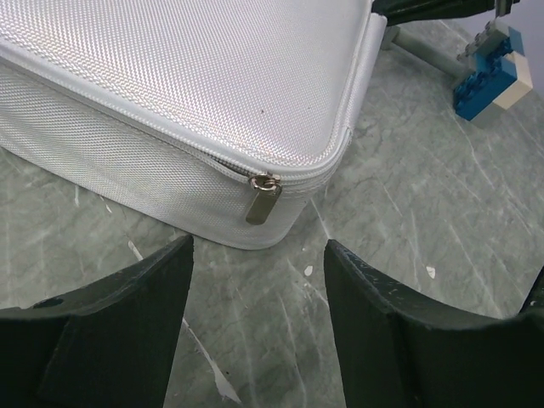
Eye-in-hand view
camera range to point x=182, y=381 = 0.172 m.
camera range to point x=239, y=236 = 0.201 m.
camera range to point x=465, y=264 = 0.277 m.
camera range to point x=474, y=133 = 0.383 m.
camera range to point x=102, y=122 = 0.146 m.
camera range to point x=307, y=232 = 0.241 m.
